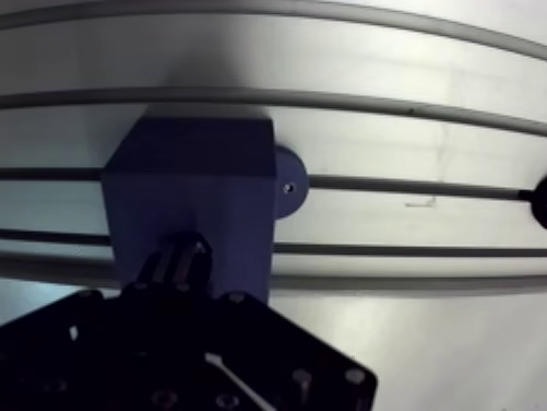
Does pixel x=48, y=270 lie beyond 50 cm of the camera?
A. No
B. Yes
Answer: A. No
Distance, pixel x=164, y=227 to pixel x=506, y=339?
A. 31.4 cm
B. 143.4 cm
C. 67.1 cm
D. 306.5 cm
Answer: A. 31.4 cm
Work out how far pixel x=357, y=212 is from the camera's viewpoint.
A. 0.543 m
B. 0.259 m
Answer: B. 0.259 m
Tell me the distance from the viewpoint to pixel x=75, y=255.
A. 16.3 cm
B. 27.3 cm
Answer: B. 27.3 cm
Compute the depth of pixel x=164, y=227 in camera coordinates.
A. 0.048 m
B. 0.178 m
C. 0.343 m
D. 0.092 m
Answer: B. 0.178 m
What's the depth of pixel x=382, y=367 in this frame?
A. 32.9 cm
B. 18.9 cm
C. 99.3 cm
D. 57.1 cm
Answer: A. 32.9 cm
